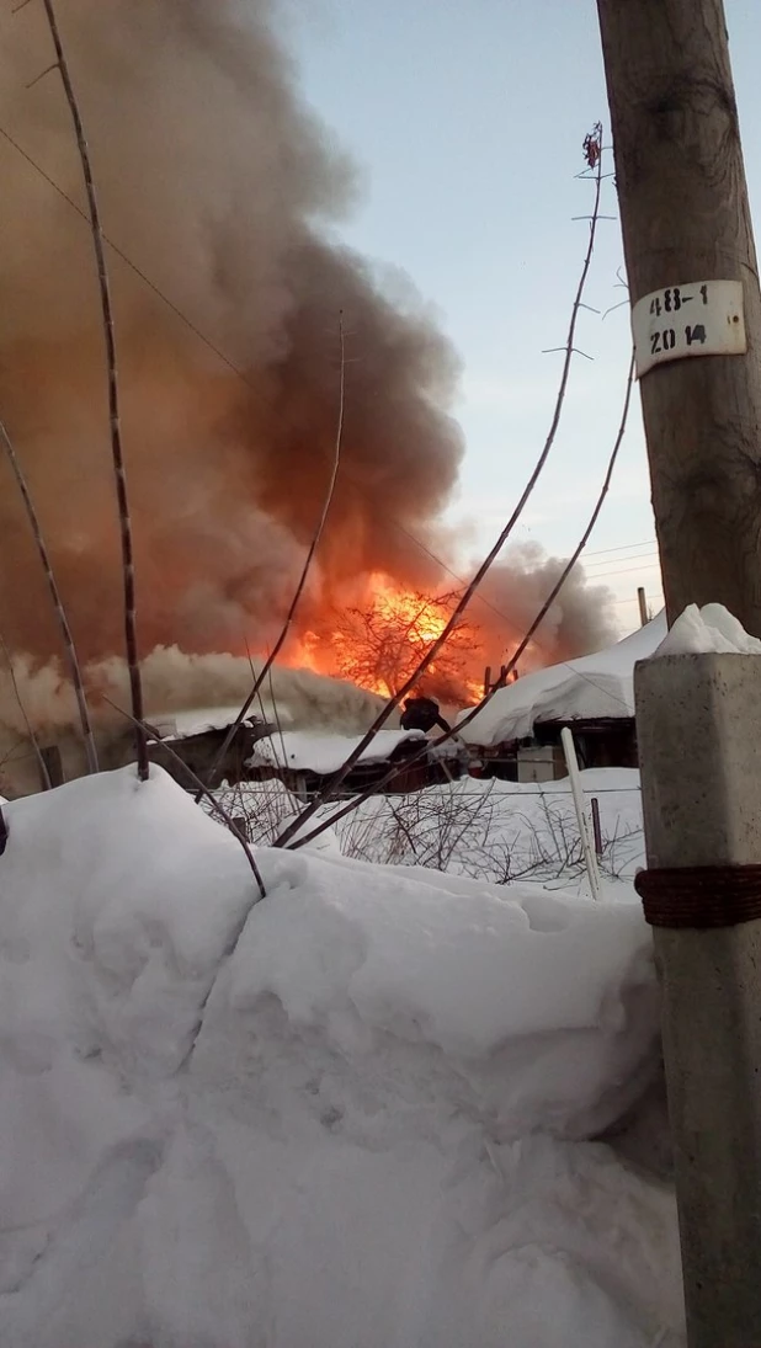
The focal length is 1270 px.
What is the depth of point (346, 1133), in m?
2.52
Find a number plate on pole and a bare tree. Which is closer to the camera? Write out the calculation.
Number plate on pole: at (688, 323), depth ≈ 259.3 cm
Bare tree: at (509, 527), depth ≈ 290.4 cm
Compare the depths: 259.3 < 290.4
Answer: number plate on pole
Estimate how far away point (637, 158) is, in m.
2.63
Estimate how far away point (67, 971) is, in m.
2.77
